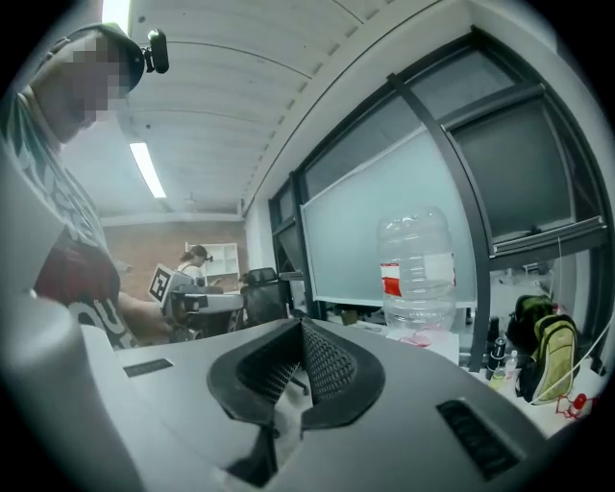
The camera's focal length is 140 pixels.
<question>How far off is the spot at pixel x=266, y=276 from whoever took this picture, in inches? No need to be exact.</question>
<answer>around 64 inches</answer>
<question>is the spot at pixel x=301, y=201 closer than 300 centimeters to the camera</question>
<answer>yes</answer>
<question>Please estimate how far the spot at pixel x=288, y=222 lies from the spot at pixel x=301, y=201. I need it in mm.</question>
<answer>around 382 millimeters</answer>
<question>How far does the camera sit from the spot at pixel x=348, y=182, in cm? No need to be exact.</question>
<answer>around 131 centimeters</answer>
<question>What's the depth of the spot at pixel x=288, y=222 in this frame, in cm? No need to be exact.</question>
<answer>around 217 centimeters</answer>
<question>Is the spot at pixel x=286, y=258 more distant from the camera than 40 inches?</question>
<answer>yes</answer>
